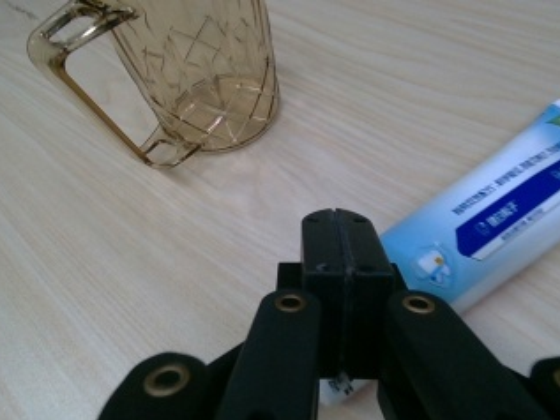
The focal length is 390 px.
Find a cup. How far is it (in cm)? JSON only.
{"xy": [191, 45], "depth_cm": 16.1}
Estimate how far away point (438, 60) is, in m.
0.23
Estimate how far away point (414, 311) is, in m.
0.07
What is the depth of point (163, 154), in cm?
21.0
